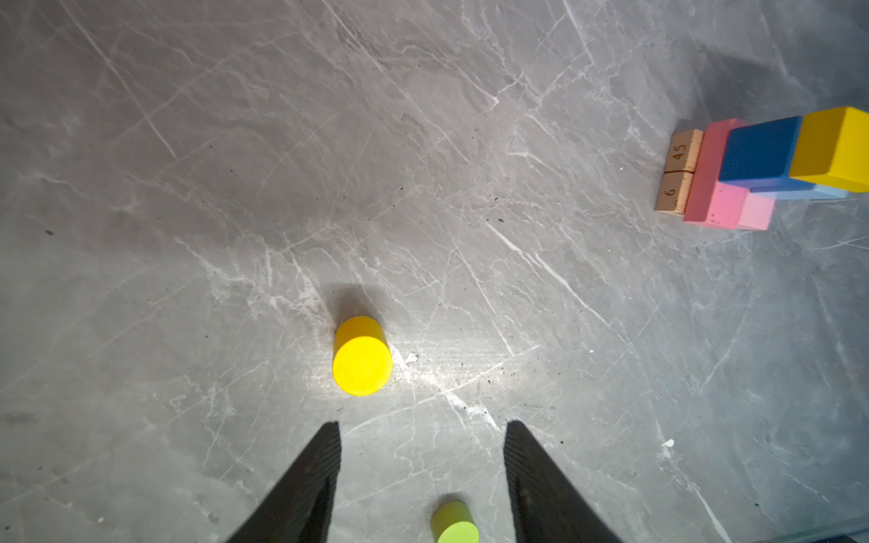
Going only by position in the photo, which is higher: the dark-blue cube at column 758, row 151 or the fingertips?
The dark-blue cube at column 758, row 151
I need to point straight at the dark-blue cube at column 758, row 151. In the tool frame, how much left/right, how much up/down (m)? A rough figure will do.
Right 0.19 m / up 0.06 m
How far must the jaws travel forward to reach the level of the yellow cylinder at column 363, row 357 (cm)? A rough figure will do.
~6 cm
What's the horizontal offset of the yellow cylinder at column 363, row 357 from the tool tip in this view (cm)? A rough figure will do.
Left 3 cm
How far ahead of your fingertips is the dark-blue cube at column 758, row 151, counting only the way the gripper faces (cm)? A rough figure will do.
~12 cm
